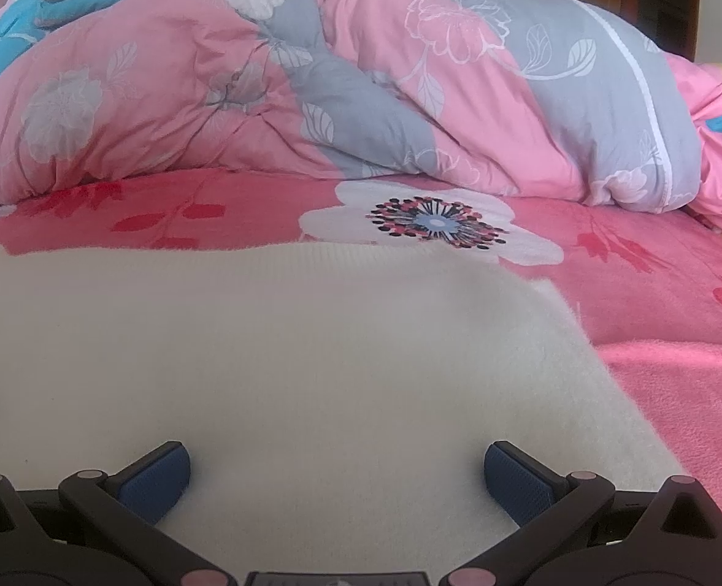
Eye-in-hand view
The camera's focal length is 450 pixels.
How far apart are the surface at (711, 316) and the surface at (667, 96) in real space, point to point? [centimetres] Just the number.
29.2
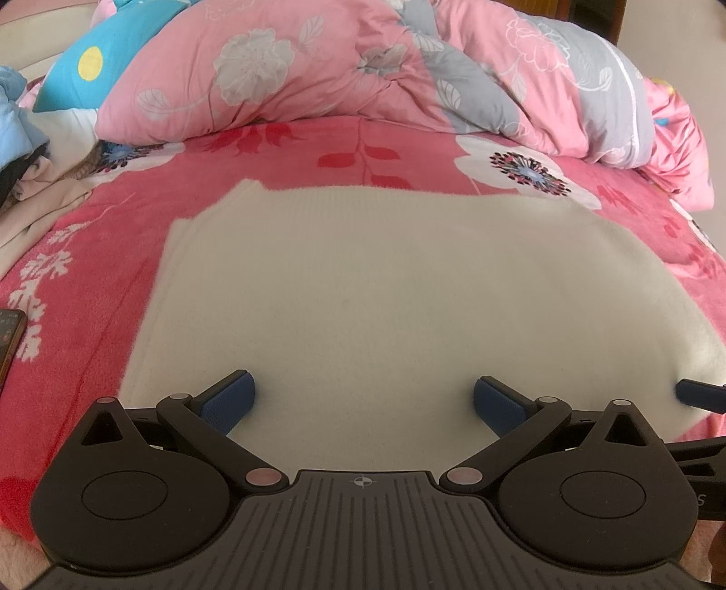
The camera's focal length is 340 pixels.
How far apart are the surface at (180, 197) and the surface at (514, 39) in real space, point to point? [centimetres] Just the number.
52.7
